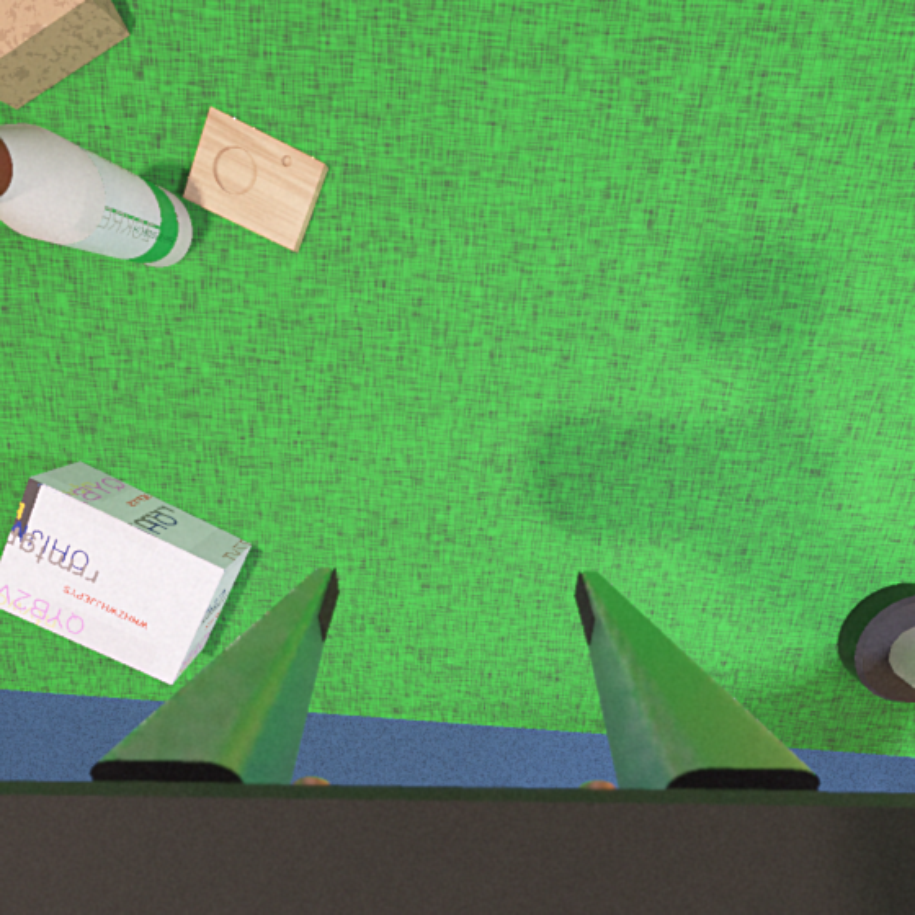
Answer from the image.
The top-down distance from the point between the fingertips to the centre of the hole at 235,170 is 21 cm.
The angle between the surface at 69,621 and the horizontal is 0°.
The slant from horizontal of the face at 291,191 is 0°.
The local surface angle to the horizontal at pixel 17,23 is 0°.
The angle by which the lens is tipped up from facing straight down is 13°.
